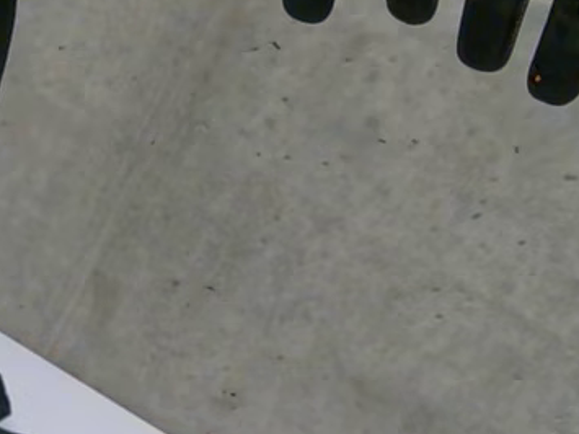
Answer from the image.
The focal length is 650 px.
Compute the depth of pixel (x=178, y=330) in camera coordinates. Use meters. 0.697 meters
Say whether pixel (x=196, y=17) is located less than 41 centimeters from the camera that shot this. No
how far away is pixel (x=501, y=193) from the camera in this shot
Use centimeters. 63.9 centimeters
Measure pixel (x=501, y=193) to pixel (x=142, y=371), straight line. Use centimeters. 42.5 centimeters
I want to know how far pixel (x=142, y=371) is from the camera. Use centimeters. 70.5 centimeters
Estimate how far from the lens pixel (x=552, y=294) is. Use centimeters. 63.5 centimeters
